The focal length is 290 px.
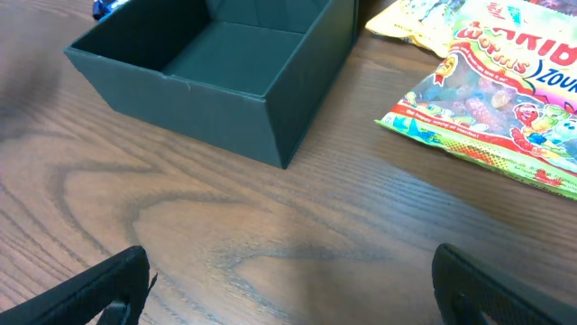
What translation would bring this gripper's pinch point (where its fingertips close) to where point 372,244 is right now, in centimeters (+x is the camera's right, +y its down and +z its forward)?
(5.9, 2.1, 10.2)

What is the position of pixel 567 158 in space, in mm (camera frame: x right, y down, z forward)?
(184, -2, 189)

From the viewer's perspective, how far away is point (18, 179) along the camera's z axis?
0.901 feet

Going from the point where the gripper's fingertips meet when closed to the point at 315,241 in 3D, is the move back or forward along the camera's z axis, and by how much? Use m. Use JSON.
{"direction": "forward", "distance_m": 0.109}

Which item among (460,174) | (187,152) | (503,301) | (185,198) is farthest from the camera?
(187,152)

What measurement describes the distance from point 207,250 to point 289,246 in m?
0.059

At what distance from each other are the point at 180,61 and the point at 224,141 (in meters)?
0.157

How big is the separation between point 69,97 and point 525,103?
444 millimetres

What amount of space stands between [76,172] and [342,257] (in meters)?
0.250

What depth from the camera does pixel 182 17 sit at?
33.8cm

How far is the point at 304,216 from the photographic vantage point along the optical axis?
0.215 metres

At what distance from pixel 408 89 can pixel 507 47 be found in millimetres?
77

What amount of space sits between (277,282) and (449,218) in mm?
125

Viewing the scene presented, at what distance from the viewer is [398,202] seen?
0.211 metres

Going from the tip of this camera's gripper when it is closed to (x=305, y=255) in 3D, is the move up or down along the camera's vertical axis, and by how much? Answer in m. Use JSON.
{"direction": "down", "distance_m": 0.030}

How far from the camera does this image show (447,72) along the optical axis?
24.1 cm

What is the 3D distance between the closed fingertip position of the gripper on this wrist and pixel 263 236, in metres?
0.118

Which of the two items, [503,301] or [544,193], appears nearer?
[503,301]

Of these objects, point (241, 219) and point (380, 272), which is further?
point (241, 219)

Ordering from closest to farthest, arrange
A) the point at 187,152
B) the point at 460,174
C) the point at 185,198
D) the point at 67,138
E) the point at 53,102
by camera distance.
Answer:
the point at 460,174 < the point at 185,198 < the point at 187,152 < the point at 67,138 < the point at 53,102

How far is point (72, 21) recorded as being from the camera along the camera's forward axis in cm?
44.5

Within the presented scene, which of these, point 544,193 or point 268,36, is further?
point 268,36

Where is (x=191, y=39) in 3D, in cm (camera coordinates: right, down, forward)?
(-11.8, -15.2, 36.3)

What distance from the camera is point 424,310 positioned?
171 mm

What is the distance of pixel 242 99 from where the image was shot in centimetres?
18.6

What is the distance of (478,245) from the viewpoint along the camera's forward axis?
0.615 ft

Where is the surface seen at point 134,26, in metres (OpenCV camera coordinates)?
(-0.151, -0.134, 0.289)
